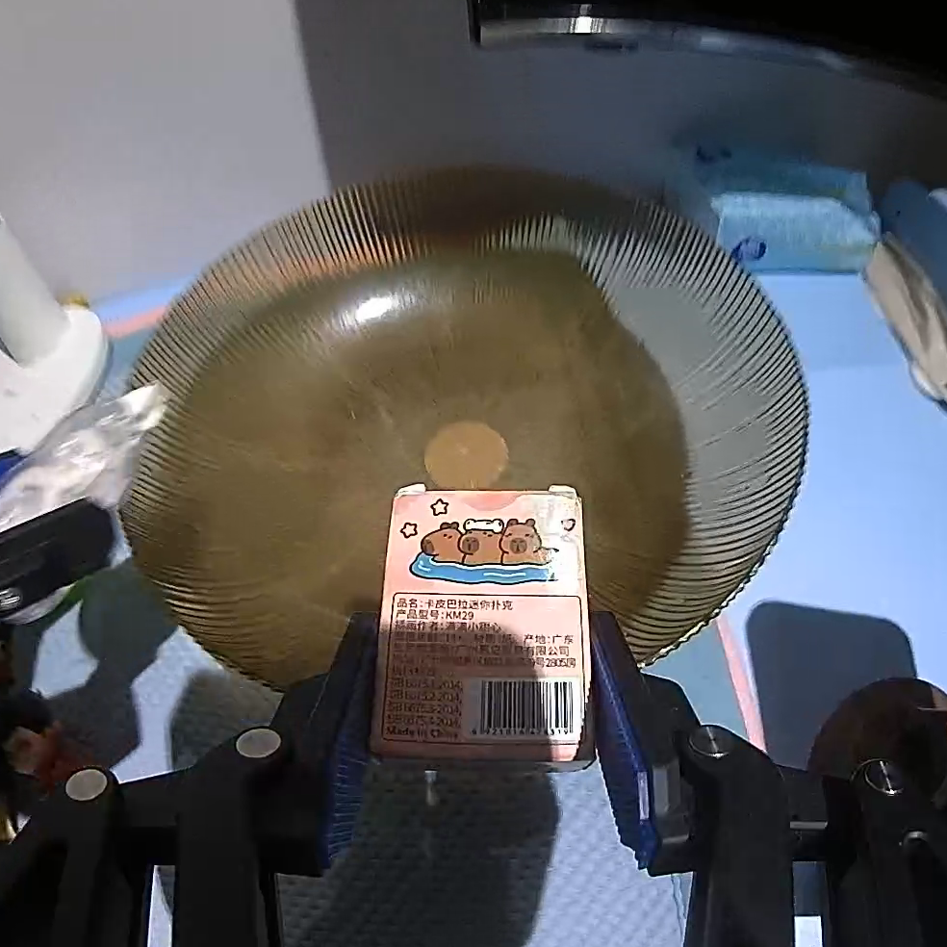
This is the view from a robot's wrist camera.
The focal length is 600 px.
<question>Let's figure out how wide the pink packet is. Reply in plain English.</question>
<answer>The pink packet is roughly 1.6 in across.</answer>
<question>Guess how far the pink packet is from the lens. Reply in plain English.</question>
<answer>From the lens, the pink packet is about 4.5 in away.</answer>
